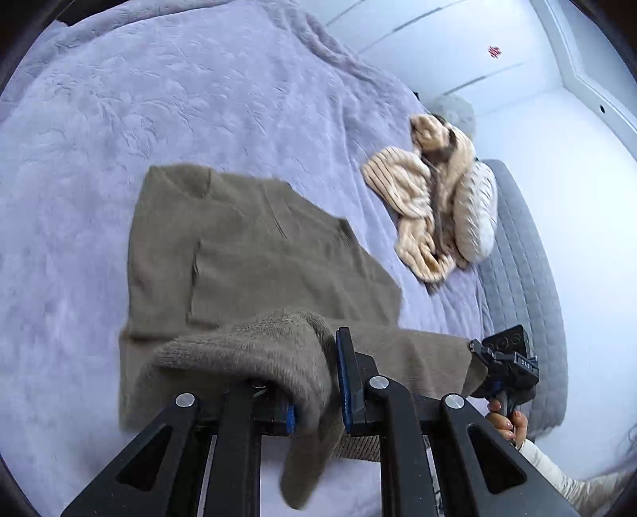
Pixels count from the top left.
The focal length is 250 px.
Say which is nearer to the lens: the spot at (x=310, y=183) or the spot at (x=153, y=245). spot at (x=153, y=245)
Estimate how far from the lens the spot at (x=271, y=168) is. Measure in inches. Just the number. 12.1
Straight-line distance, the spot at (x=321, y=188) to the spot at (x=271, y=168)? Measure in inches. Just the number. 4.0
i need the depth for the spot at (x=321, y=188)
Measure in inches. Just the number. 15.1
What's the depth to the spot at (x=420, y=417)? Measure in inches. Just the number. 2.6
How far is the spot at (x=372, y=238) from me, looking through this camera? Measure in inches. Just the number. 18.9
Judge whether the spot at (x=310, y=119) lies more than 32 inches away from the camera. no
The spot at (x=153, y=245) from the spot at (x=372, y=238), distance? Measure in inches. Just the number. 15.6
